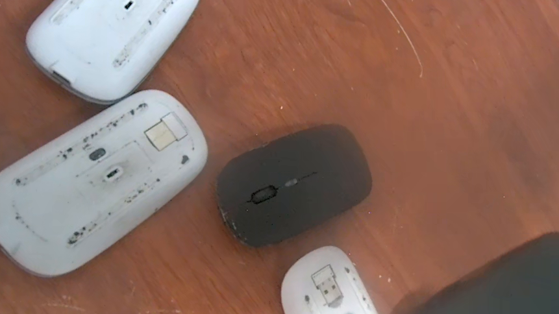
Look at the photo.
If this picture were rotated 180 degrees, would the white mouse at (64, 202) end up to the right or left of the black mouse at (298, 180)?
a: right b: left
a
A person faces the camera. To push the black mouse at (298, 180) toward the white mouse at (64, 202), which way should they slide it, their left or right?
a: left b: right
b
